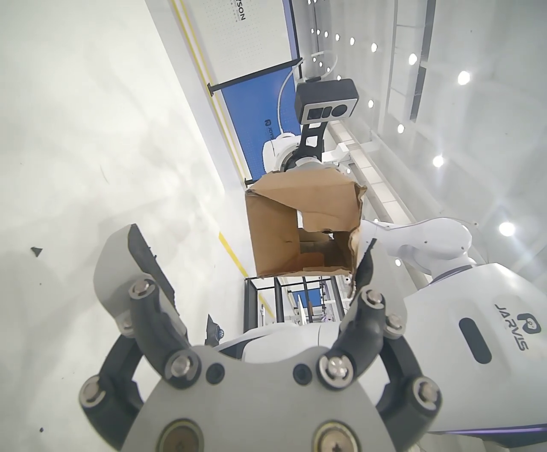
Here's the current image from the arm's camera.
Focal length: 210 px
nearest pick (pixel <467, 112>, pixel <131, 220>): Pixel <131, 220>.
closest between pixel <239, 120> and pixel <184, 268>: Pixel <184, 268>.
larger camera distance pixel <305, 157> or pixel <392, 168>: Pixel <392, 168>.
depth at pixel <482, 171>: 3.30 meters.
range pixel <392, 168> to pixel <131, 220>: 6.50 meters.
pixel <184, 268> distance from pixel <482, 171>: 5.09 meters.
